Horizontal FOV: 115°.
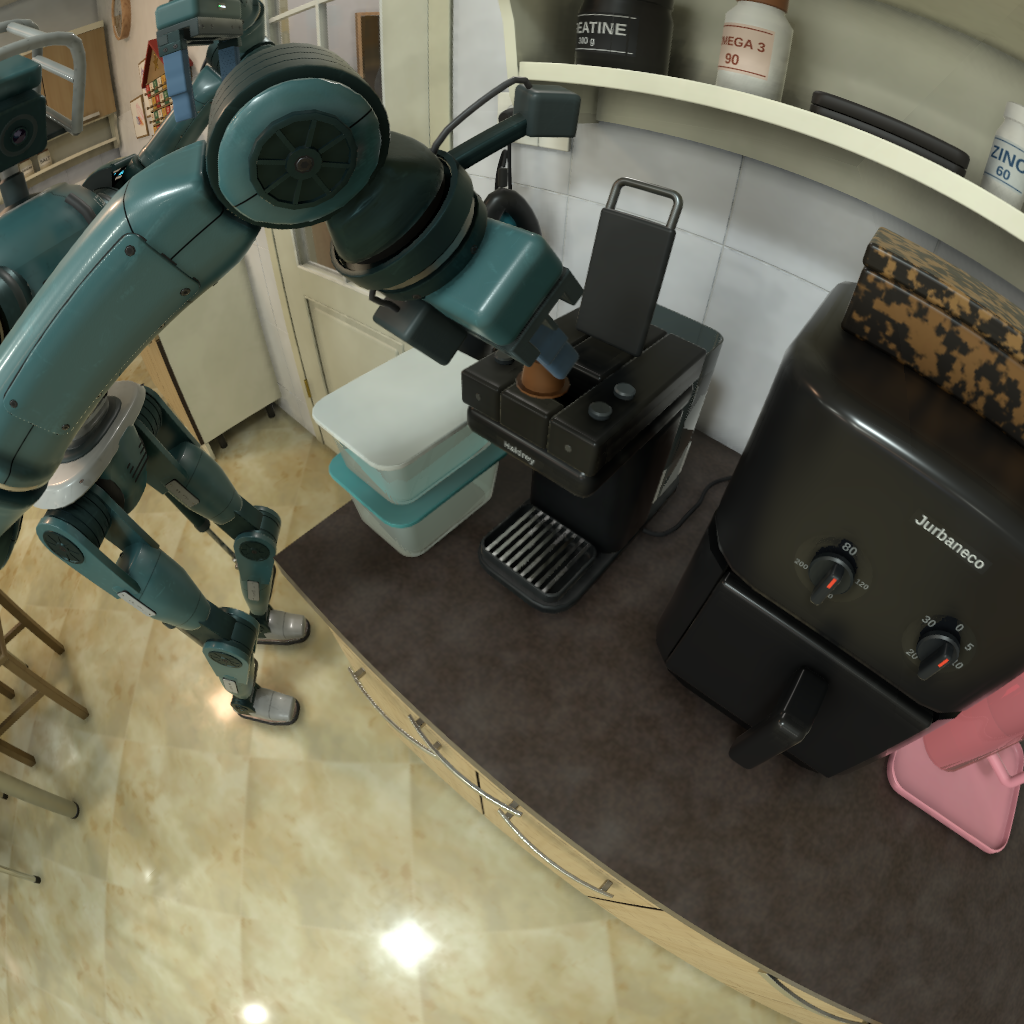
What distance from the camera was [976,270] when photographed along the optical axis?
1.133 feet

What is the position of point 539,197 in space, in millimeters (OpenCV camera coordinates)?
(43, -490, 693)

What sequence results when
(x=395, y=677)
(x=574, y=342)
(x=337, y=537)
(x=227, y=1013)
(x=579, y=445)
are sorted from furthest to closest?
(x=227, y=1013) > (x=337, y=537) > (x=395, y=677) > (x=574, y=342) > (x=579, y=445)

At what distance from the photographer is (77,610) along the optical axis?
139.8 cm

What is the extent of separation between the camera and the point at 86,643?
1.32 metres

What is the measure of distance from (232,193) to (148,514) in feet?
6.92

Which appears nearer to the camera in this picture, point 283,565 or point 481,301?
point 481,301

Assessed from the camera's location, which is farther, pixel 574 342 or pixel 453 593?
pixel 453 593

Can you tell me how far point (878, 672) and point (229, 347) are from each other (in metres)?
2.10

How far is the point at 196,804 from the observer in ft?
3.47

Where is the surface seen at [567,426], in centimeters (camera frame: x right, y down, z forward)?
(3.9, -6.1, 35.9)

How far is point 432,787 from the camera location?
1171mm

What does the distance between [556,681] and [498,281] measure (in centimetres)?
40.8

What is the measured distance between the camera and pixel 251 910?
0.90 metres

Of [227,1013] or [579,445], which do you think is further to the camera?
[227,1013]

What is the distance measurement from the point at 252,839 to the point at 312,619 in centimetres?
69.3

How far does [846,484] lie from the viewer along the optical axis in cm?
24.7

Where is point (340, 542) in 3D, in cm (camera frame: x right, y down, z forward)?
(-21.0, 3.7, 60.0)

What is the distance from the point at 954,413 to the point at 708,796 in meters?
0.39

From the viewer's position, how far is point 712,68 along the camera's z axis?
400 mm

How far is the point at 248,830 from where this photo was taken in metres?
1.04

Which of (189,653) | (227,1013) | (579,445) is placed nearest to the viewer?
(579,445)

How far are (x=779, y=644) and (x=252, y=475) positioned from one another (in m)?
1.97
